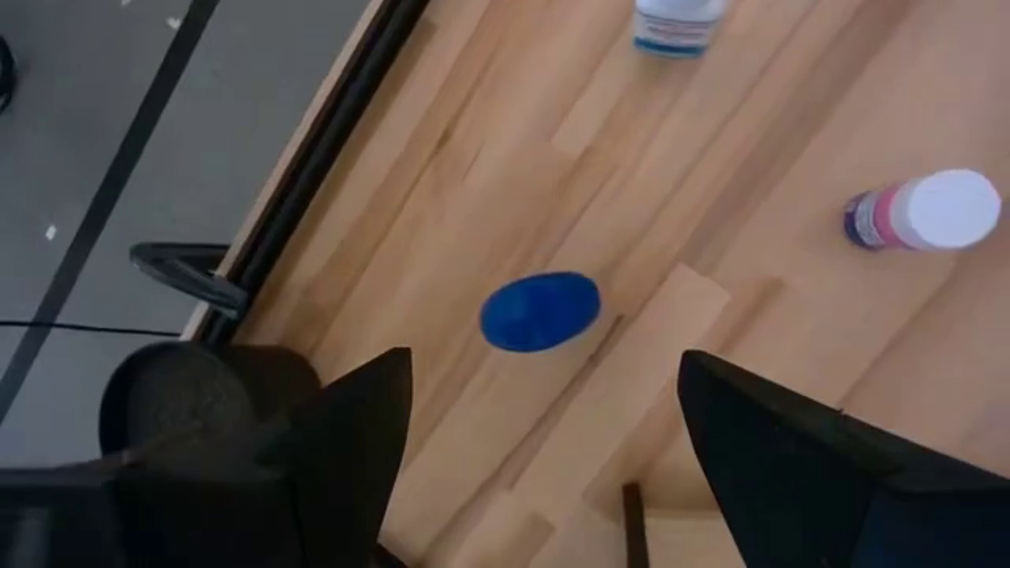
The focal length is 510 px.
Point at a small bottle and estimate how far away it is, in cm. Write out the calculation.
Pixel: (935, 213)
Edge pixels: (919, 178), (925, 249)
Apparent span = √((925 − 919)² + (249 − 178)²) = 71 px
True span ≈ 3.5 cm
Distance from the camera = focal length × true span ÷ apparent span = 510 × 3.5 ÷ 71 = 25.1 cm
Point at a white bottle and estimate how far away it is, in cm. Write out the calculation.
Pixel: (671, 37)
Edge pixels: (635, 28), (714, 28)
Apparent span = 714 − 635 = 79 px
True span ≈ 4.6 cm
Distance from the camera = focal length × true span ÷ apparent span = 510 × 4.6 ÷ 79 = 29.7 cm
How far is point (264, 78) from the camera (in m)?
1.369
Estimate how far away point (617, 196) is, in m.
0.349
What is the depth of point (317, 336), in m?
0.401
